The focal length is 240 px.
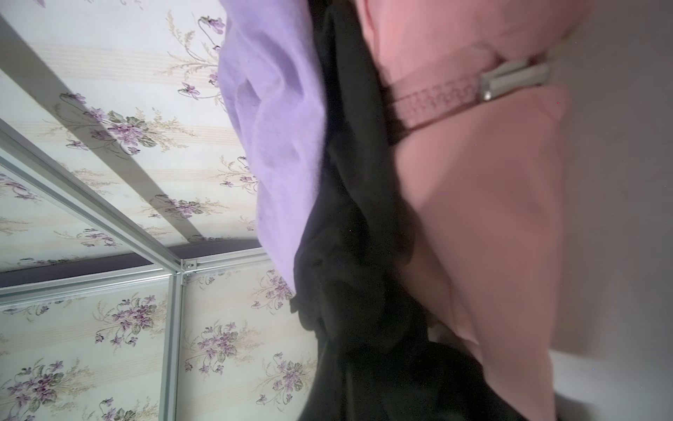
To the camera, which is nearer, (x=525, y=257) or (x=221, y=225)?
(x=525, y=257)

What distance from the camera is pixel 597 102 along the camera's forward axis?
6.6 centimetres

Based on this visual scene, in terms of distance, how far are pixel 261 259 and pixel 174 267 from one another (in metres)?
0.22

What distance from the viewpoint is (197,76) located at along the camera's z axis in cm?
29.4

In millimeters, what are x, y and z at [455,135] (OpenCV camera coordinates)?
(33, -20, 68)

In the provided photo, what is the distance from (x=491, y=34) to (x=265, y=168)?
0.12 m

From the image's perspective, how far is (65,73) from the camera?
0.27 meters

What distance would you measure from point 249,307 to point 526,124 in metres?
0.76

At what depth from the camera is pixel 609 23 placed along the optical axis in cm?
6.2

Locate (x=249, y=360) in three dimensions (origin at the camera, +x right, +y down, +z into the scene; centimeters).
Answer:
(-24.7, 38.4, 63.7)

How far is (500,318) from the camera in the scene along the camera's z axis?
71mm

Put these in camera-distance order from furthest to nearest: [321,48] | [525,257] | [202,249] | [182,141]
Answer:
[202,249] > [182,141] > [321,48] > [525,257]

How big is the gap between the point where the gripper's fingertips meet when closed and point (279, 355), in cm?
67.1

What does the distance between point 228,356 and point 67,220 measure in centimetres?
46.7

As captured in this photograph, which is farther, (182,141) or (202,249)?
(202,249)

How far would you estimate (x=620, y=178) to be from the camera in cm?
6.3

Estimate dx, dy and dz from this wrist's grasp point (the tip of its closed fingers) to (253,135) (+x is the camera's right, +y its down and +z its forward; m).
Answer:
(-0.047, -0.088, 0.035)

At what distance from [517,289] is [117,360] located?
0.86 meters

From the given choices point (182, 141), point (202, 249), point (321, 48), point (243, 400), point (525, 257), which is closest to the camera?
point (525, 257)

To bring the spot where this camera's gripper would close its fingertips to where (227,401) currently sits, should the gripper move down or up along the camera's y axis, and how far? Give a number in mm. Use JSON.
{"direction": "down", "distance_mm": 405}

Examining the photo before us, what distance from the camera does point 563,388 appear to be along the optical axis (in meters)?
0.08

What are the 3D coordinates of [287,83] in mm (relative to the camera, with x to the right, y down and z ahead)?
(-22, -49, 100)

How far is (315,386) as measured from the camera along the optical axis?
0.216ft

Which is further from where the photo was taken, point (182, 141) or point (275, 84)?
point (182, 141)

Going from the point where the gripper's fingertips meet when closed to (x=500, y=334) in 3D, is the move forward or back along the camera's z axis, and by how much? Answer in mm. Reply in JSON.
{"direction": "back", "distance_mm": 23}

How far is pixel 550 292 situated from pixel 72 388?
0.92 metres

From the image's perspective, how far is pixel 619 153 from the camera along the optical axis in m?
0.06
